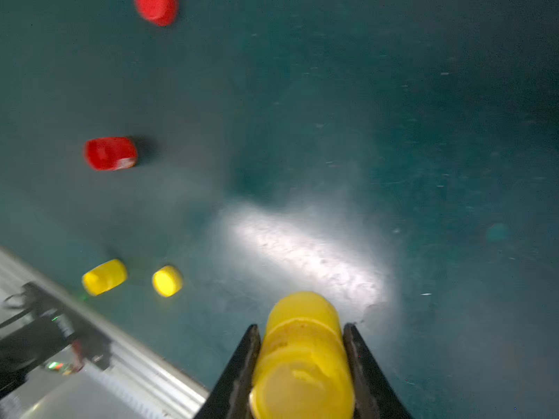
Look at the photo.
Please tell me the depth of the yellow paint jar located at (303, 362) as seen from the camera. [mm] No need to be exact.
about 68 millimetres
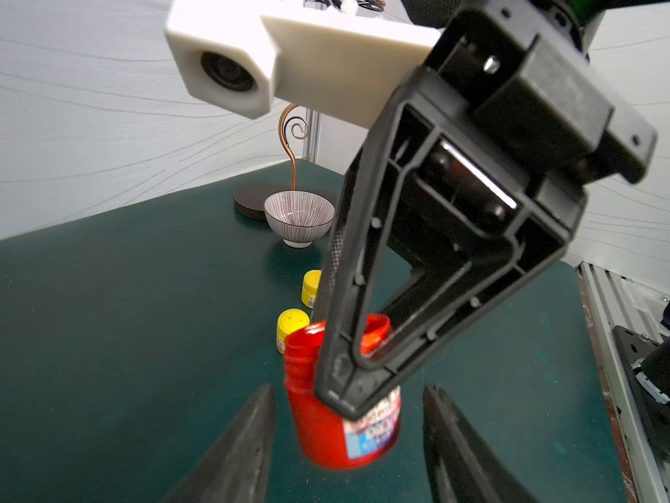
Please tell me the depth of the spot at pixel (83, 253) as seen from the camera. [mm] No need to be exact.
about 381 millimetres
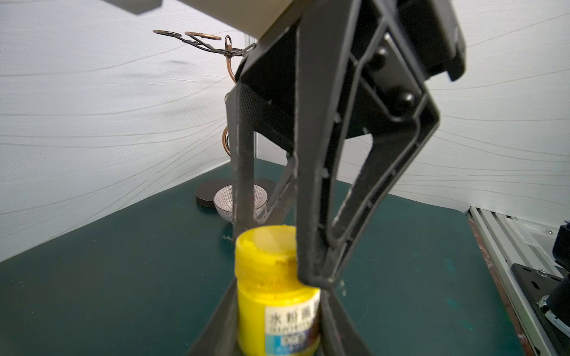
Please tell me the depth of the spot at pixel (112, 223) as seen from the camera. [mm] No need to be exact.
about 415 millimetres
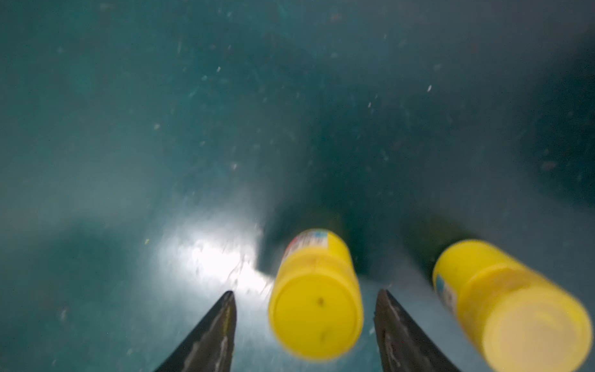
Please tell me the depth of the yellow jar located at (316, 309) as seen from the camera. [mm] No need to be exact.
about 72 millimetres
